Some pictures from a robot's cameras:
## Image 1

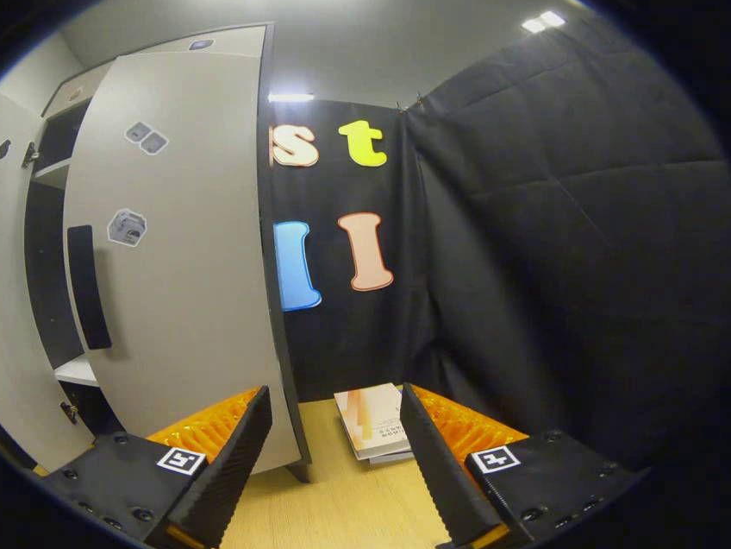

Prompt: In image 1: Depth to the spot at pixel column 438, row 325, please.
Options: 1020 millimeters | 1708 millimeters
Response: 1020 millimeters

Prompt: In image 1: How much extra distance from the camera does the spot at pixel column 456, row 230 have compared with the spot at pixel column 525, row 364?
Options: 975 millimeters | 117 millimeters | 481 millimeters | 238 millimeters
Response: 238 millimeters

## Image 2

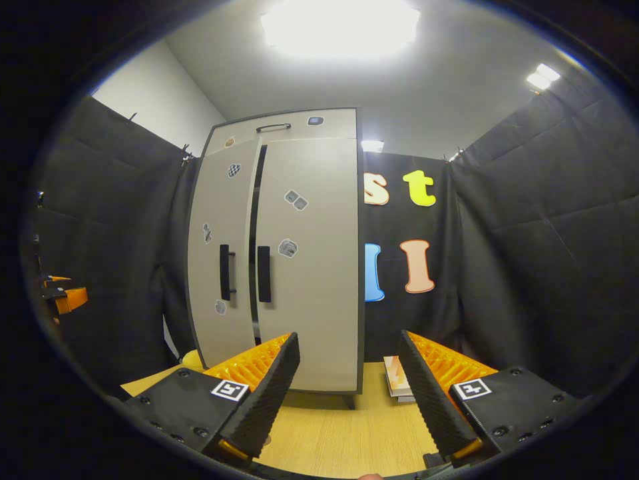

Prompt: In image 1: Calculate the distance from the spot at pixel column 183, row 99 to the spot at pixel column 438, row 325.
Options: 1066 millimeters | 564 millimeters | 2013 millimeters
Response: 1066 millimeters

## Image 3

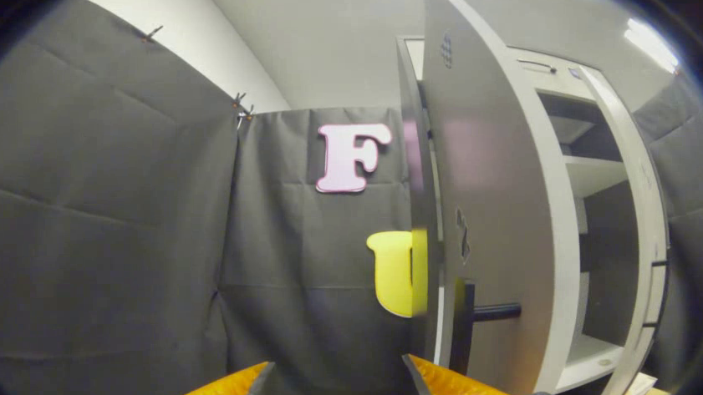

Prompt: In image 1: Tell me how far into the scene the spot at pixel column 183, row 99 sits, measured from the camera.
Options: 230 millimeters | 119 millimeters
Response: 230 millimeters

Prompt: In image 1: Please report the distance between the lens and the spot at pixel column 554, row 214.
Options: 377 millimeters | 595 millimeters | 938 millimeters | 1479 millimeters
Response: 595 millimeters

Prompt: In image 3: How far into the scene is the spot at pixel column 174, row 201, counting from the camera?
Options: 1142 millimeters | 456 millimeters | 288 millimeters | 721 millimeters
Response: 721 millimeters

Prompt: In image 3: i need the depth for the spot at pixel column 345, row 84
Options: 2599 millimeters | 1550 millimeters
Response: 2599 millimeters

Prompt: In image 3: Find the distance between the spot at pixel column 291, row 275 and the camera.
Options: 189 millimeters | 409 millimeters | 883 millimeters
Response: 883 millimeters

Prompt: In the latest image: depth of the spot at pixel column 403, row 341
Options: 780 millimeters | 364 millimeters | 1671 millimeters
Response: 780 millimeters

